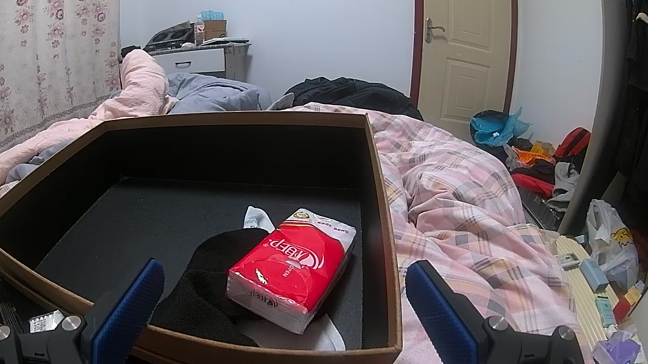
Turned a quarter turn clockwise, would the door @ x=463, y=16 sit above the red tissue pack @ x=292, y=275 in the picture? -> No
Sweeping your eyes across from the right edge, would the door @ x=463, y=16 be seen before or after the midpoint? -> Before
Under the rule 'ignore the red tissue pack @ x=292, y=275 unless it is the farther of it and the door @ x=463, y=16 from the lens', is the red tissue pack @ x=292, y=275 ignored? -> Yes
If a sensor reports each object's distance from the lens in meters, which reading would be lower, the door @ x=463, y=16 or the red tissue pack @ x=292, y=275? -> The red tissue pack
